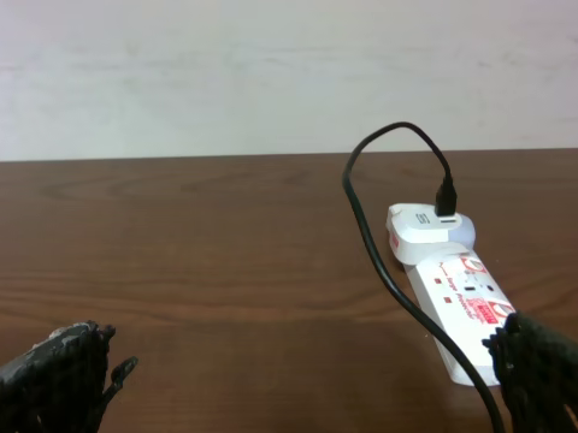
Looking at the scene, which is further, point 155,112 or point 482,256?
point 155,112

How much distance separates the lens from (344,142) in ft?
1.930

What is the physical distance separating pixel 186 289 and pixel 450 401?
23.0cm

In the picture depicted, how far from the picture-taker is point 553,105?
1.873 ft

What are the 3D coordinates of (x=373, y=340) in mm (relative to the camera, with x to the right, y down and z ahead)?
(65, 96, 300)

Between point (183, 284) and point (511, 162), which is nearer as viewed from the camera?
point (183, 284)

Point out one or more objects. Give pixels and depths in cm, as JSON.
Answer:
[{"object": "white adapter", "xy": [429, 229], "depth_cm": 34.1}]

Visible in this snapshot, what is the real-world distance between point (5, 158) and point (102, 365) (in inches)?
25.58

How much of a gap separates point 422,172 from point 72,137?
0.512 meters

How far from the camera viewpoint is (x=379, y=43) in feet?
1.694

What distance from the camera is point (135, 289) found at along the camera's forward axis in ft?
1.166

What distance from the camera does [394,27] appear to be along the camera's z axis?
0.506 metres

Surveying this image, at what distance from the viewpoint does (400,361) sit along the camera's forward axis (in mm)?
283

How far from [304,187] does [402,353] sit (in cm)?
26.9

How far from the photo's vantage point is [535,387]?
0.073 m

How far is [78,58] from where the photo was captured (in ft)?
1.714

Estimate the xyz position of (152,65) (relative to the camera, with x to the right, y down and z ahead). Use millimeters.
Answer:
(-185, -204, 527)

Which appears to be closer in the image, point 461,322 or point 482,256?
point 461,322
